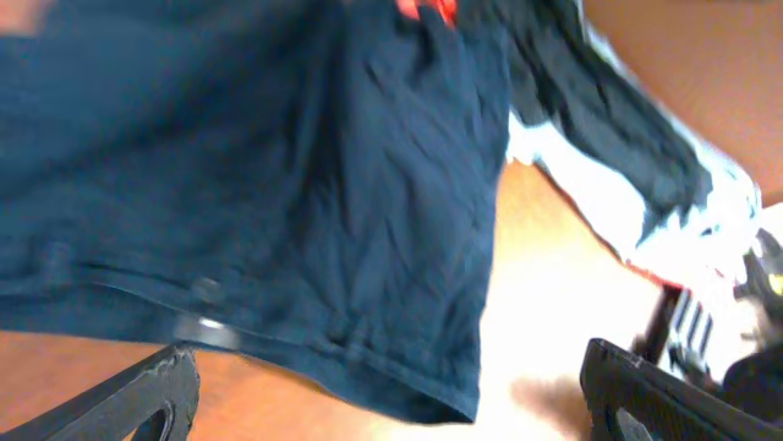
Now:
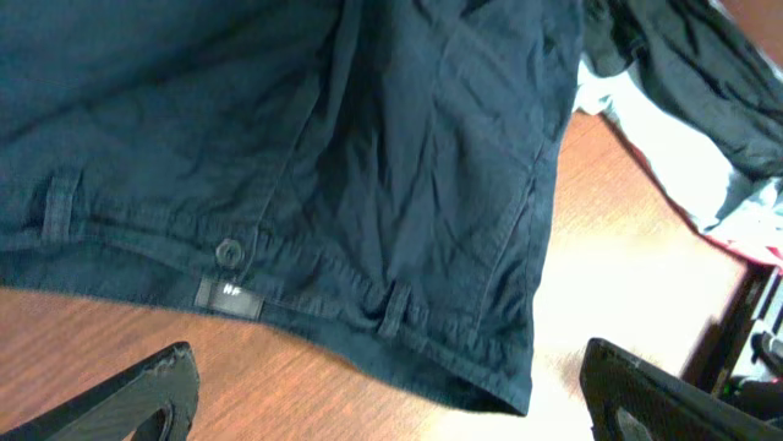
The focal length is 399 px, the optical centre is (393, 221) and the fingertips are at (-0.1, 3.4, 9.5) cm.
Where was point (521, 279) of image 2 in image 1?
[469, 306]
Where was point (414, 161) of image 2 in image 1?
[370, 207]
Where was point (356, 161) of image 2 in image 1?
[320, 208]
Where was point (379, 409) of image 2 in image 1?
[346, 427]
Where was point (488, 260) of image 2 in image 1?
[439, 290]
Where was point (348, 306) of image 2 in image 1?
[316, 334]
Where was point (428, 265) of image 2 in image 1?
[386, 296]
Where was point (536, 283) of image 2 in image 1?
[482, 309]
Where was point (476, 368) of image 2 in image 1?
[430, 382]
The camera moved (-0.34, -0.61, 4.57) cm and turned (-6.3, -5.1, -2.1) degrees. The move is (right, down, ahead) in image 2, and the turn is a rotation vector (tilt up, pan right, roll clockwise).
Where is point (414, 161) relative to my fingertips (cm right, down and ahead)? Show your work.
Same point in image 1: (370, 207)
Lens distortion: small
With the camera's turn undone = (370, 207) rotated by (6.3, 5.1, 2.1) degrees = (407, 163)
Shift in x = 407 − 414 = -7 px, too small to triangulate
Estimated depth ≈ 30.1 cm
Right of the camera = (x − centre x) × depth ÷ focal length = (414 − 393) × 30.1 ÷ 399 = 1.6 cm
Down from the camera = (y − centre y) × depth ÷ focal length = (161 − 221) × 30.1 ÷ 399 = -4.5 cm
From the fingertips = (right, down, depth) − fingertips = (1.6, -4.5, 30.1) − (-0.1, 3.4, 9.5) = (1.7, -7.9, 20.6) cm
Between the fingers? no
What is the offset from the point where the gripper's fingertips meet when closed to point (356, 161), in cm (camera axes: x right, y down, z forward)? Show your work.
Same point in image 1: (320, 208)
Lens distortion: small
With the camera's turn undone = (320, 208) rotated by (6.3, 5.1, 2.1) degrees = (357, 162)
Shift in x = 357 − 356 = 1 px, too small to triangulate
Estimated depth ≈ 28.8 cm
Right of the camera = (x − centre x) × depth ÷ focal length = (356 − 393) × 28.8 ÷ 399 = -2.7 cm
Down from the camera = (y − centre y) × depth ÷ focal length = (161 − 221) × 28.8 ÷ 399 = -4.3 cm
From the fingertips = (right, down, depth) − fingertips = (-2.7, -4.3, 28.8) − (-0.1, 3.4, 9.5) = (-2.6, -7.7, 19.3) cm
Between the fingers? no
